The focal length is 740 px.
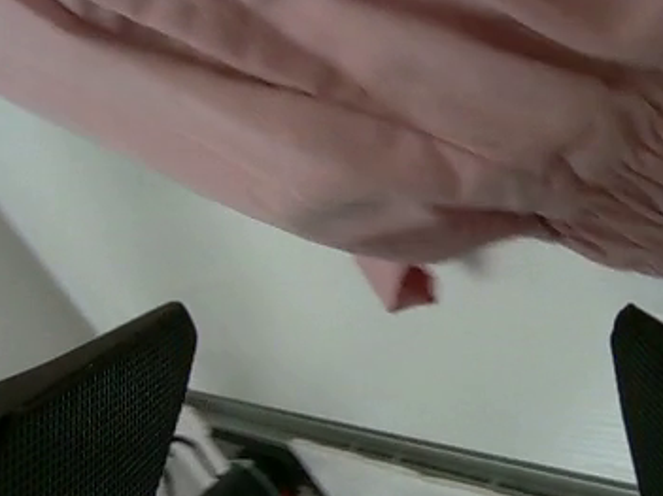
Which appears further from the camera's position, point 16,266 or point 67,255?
point 16,266

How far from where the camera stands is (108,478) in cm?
11.6

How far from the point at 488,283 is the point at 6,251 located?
0.744 m

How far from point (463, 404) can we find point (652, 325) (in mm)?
269

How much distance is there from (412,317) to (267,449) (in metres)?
0.351

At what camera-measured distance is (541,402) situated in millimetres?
329

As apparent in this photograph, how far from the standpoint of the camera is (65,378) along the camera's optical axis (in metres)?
0.106

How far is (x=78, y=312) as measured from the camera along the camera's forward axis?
939mm

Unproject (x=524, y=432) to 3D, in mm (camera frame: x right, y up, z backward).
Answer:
(95, -91, -356)

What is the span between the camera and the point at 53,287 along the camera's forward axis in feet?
3.046

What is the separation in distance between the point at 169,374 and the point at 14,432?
0.049 m

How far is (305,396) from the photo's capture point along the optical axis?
54.9 cm

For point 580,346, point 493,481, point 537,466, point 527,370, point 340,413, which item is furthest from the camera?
point 340,413

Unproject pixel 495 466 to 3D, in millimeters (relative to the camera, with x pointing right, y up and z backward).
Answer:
(92, -122, -406)

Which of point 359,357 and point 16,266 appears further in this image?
point 16,266

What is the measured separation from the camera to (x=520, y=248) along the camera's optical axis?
27.3 centimetres

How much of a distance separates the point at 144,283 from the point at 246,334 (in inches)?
5.74

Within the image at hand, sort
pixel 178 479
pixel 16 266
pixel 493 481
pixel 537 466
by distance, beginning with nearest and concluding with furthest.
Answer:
1. pixel 537 466
2. pixel 493 481
3. pixel 178 479
4. pixel 16 266

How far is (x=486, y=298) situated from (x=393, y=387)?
0.452 ft

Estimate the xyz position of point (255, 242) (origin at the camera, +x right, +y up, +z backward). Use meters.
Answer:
(-0.042, 0.004, -0.441)

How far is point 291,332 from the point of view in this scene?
0.489m

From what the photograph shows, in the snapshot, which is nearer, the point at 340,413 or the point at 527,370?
the point at 527,370

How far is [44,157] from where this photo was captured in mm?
635
